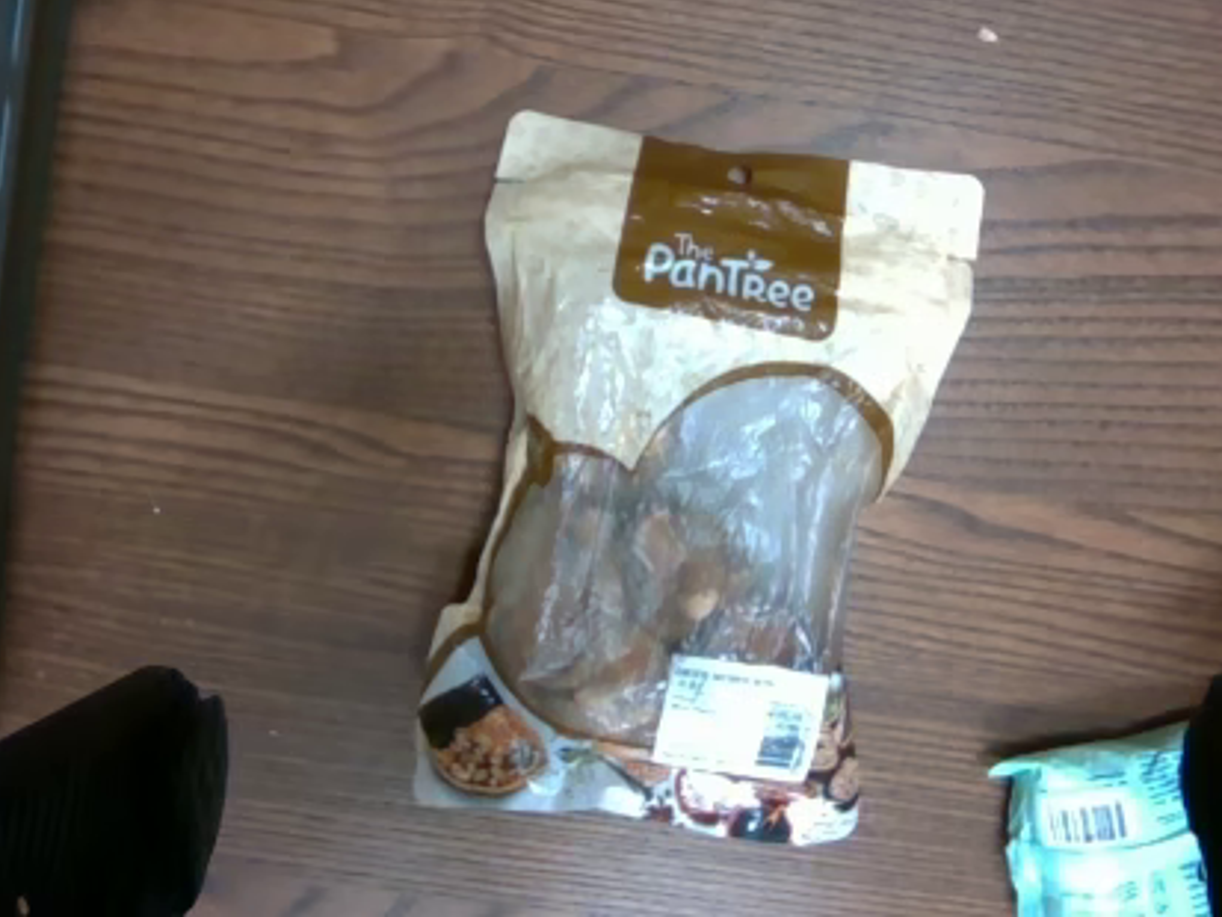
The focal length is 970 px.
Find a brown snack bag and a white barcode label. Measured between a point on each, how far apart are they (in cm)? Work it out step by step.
Brown snack bag: pixel (738, 285), depth ~ 29.8 cm
White barcode label: pixel (744, 711), depth ~ 29.5 cm
Gap across the image ~ 13.1 cm
Depth gap = 29.8 - 29.5 = 0.3 cm
Distance = sqrt(gap across the image**2 + depth gap**2) = sqrt(13.1**2 + 0.3**2) = 13.1 cm
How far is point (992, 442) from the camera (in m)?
0.34
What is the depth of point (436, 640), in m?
0.31
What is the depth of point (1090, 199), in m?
0.34
